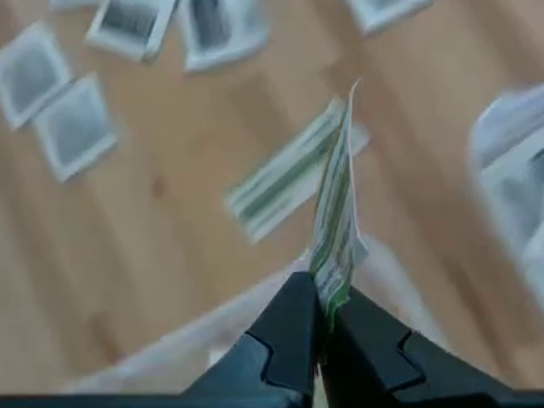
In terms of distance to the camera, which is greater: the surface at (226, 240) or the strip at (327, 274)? The surface at (226, 240).
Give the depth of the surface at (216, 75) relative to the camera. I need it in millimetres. 290 millimetres.
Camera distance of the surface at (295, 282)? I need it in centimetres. 9.8 centimetres.
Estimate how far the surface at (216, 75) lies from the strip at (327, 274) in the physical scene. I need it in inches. 8.5 inches.
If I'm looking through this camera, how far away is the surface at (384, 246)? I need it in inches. 10.2 inches.
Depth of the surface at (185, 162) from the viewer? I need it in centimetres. 29.2 centimetres.
